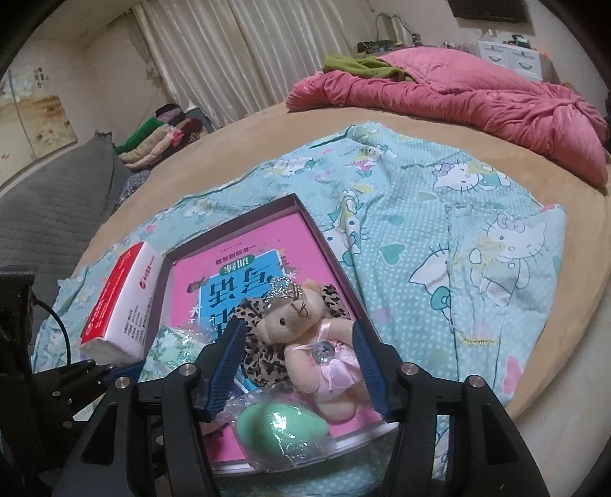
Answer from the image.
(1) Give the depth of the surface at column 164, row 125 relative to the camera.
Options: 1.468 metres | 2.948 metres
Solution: 1.468 metres
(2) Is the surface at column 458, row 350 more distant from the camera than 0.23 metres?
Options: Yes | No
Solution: No
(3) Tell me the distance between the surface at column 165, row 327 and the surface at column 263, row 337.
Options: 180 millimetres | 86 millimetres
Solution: 86 millimetres
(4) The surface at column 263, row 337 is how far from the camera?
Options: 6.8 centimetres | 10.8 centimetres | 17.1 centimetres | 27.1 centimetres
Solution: 17.1 centimetres
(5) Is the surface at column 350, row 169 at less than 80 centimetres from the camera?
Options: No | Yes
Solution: Yes
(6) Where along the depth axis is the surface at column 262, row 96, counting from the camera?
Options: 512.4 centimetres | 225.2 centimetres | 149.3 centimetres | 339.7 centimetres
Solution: 225.2 centimetres
